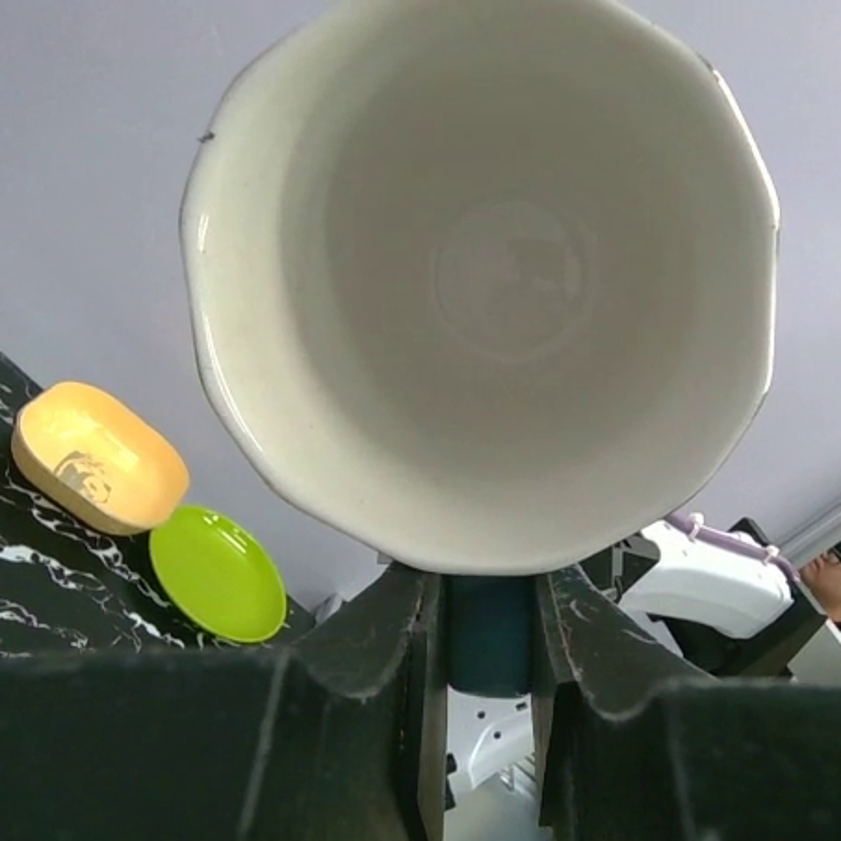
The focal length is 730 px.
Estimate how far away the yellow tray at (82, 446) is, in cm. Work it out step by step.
True span ≈ 14.3 cm
Edge pixels: (28, 404), (167, 516)
Span in the image = √((167 − 28)² + (516 − 404)²) = 179 px
Distance from the camera = focal length × true span / span in the image = 730 × 14.3 / 179 = 58.3 cm
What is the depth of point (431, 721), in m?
0.096
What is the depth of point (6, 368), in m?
0.640
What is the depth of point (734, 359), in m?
0.109
